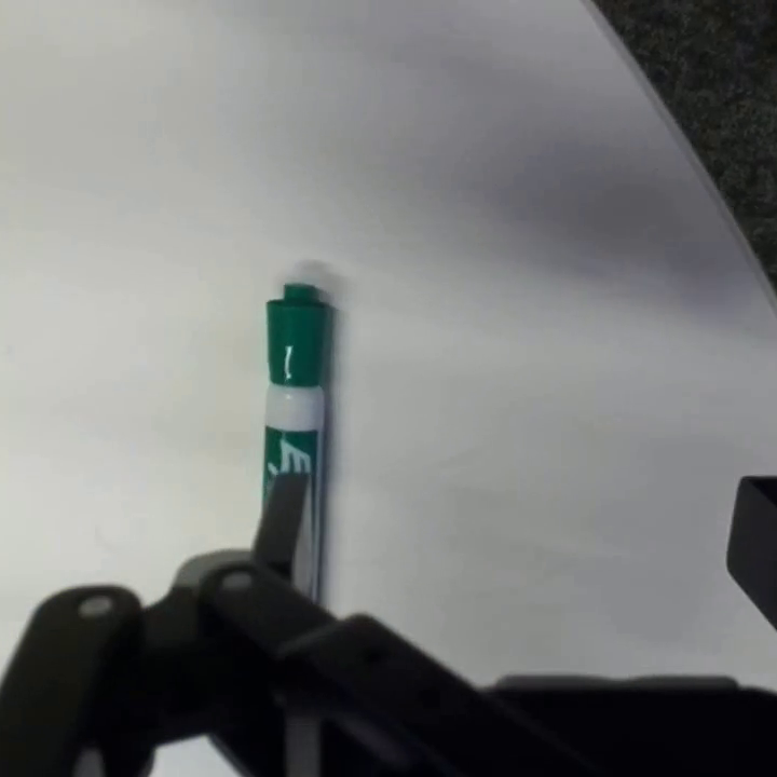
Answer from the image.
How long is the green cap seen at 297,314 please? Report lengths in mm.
I'd guess 30 mm.
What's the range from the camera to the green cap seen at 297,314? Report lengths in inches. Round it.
The depth is 9 in.
